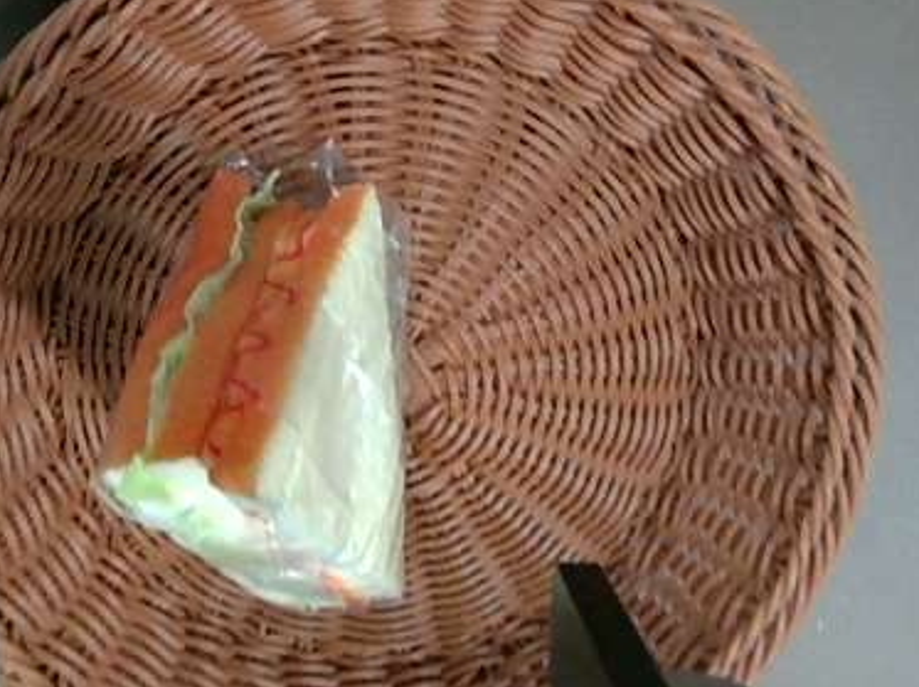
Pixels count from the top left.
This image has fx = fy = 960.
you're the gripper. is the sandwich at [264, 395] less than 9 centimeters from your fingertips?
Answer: yes
